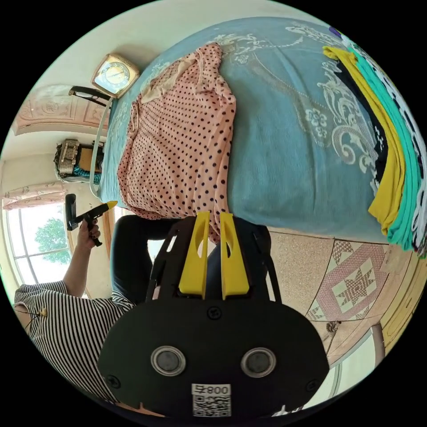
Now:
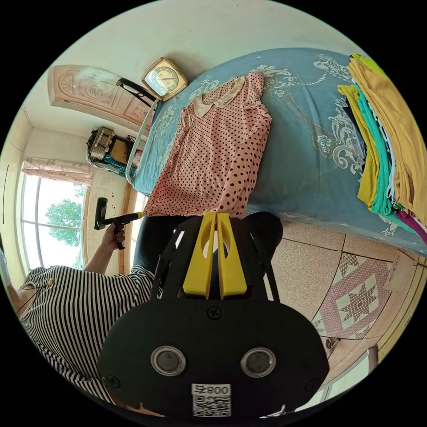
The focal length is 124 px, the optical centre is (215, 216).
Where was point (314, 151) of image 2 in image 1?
[303, 135]
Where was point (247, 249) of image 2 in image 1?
on the gripper
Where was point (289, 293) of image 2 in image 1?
[282, 286]
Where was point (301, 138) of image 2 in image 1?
[279, 116]
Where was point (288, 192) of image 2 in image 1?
[263, 207]
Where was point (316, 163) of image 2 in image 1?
[309, 157]
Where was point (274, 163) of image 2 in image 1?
[238, 161]
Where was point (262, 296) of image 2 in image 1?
on the gripper
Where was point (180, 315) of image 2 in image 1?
on the gripper
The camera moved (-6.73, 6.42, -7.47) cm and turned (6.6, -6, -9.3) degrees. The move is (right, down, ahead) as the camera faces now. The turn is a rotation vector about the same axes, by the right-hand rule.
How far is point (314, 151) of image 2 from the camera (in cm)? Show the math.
Match in image 1: (303, 135)
Lens distortion: too large to triangulate
Depth ≈ 18.0 cm
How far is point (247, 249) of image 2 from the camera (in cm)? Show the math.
Match in image 1: it moves with the camera, so can't triangulate
Depth ≈ 8.0 cm
